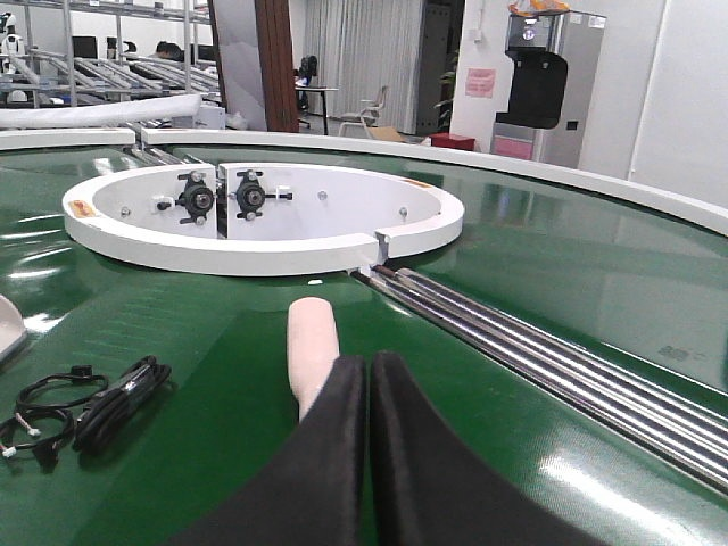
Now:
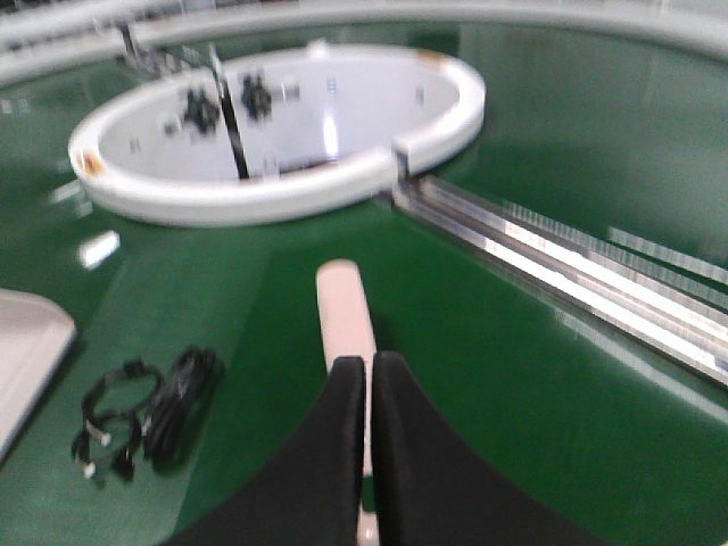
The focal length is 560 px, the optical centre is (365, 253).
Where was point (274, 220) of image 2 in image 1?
[252, 276]
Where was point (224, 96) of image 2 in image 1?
[221, 185]
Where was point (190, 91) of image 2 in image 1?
[191, 173]
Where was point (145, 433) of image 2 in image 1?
[80, 420]
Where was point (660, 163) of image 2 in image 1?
[622, 284]
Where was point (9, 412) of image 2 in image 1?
out of view
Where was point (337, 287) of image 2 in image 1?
[310, 312]
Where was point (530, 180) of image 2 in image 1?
[501, 280]
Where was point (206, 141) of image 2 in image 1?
[194, 223]
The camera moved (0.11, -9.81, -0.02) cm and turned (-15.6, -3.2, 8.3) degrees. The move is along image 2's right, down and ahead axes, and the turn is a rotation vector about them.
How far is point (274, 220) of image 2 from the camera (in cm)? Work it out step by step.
Match in image 1: (252, 276)
Lens distortion: small
Corrected for the turn = (252, 276) rotated by (15.6, 3.2, -8.3) degrees = (276, 136)
Disparity in y = 136 - 220 = -84 px
Pixels from centre = 136 - 253 = -117 px
Depth = (focal length · move down - pixels from centre · move ahead) / disparity = (560 · (-9.81) - (-117) · (-0.02)) / (-84) = (-5493.6 - 2.34) / (-84) = -5495.94 / (-84) = 65.4 cm
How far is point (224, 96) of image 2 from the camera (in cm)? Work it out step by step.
Match in image 1: (221, 185)
Lens distortion: small
Corrected for the turn = (221, 185) rotated by (15.6, 3.2, -8.3) degrees = (225, 45)
Disparity in y = 45 - 96 = -51 px
Pixels from centre = 45 - 253 = -208 px
Depth = (focal length · move down - pixels from centre · move ahead) / disparity = (560 · (-9.81) - (-208) · (-0.02)) / (-51) = (-5493.6 - 4.16) / (-51) = -5497.76 / (-51) = 107.8 cm
